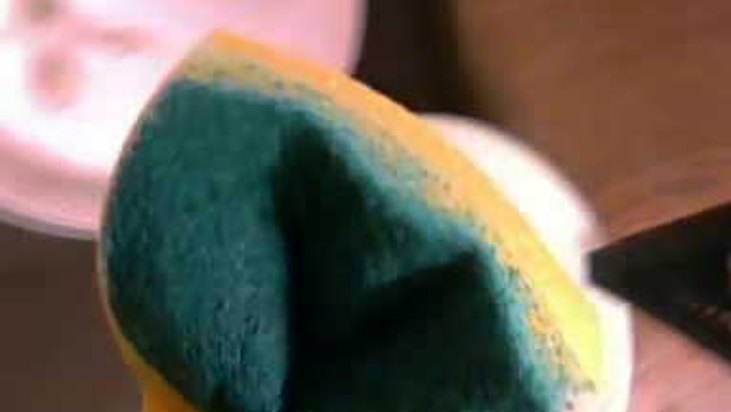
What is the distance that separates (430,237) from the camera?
83 mm

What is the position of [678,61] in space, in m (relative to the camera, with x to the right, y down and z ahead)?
(0.177, -0.083, 0.385)

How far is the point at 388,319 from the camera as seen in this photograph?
0.085 metres

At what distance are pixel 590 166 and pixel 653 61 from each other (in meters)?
0.082

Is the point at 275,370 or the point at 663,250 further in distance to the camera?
the point at 663,250

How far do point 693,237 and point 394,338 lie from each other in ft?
0.674

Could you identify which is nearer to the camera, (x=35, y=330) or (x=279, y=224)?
(x=279, y=224)

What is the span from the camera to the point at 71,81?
0.219 m

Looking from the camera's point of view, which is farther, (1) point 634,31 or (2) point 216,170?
(1) point 634,31

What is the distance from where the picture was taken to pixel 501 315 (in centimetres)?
8.3

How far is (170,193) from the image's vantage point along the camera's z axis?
0.085 m

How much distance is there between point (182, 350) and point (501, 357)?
0.043m

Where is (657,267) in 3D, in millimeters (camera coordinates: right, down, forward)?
(114, 25, 262)

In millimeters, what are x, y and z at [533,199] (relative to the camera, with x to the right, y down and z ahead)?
(75, -3, 296)

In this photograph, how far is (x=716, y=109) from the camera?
1.303 feet

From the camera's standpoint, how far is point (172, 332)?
84 millimetres

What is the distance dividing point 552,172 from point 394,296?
262 millimetres

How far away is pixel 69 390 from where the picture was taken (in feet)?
0.685

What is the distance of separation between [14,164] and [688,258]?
9.96 inches

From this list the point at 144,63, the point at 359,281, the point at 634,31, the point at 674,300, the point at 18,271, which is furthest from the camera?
the point at 634,31

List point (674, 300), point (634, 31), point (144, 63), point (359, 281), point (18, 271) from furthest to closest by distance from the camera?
point (634, 31)
point (674, 300)
point (144, 63)
point (18, 271)
point (359, 281)

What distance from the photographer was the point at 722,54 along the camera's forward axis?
40.4 cm

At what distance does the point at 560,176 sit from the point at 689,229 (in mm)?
85
